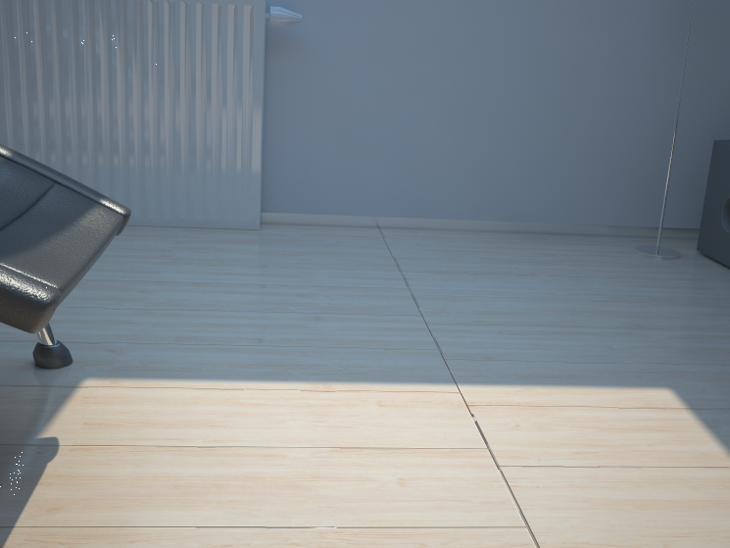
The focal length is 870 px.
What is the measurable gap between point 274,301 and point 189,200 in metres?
0.91

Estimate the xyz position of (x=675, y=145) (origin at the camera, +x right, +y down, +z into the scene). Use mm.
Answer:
(1179, -487, 3290)

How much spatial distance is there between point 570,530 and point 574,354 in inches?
31.2

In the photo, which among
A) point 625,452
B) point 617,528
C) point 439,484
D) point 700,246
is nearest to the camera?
point 617,528

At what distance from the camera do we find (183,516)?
4.12 feet

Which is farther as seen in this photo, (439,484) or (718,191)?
(718,191)

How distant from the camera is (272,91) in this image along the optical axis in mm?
3102

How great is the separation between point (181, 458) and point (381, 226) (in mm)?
1938

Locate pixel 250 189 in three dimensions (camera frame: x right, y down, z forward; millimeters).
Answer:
(-404, -297, 3061)

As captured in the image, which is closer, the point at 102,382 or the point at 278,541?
the point at 278,541

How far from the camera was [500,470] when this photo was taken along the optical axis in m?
1.45

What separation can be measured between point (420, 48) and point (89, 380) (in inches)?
74.0

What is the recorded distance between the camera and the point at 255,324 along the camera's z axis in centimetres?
210

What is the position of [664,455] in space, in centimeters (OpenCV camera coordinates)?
(53, 32, 153)

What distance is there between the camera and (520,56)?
10.3 feet

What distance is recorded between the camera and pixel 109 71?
2.91 metres

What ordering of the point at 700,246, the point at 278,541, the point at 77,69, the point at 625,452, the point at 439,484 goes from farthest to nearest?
the point at 700,246 → the point at 77,69 → the point at 625,452 → the point at 439,484 → the point at 278,541

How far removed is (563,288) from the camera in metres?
2.58

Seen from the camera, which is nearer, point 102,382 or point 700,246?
point 102,382

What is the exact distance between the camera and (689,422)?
1680 millimetres

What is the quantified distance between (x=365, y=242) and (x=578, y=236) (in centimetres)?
87

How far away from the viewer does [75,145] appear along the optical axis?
297 centimetres

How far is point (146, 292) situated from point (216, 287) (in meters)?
0.19
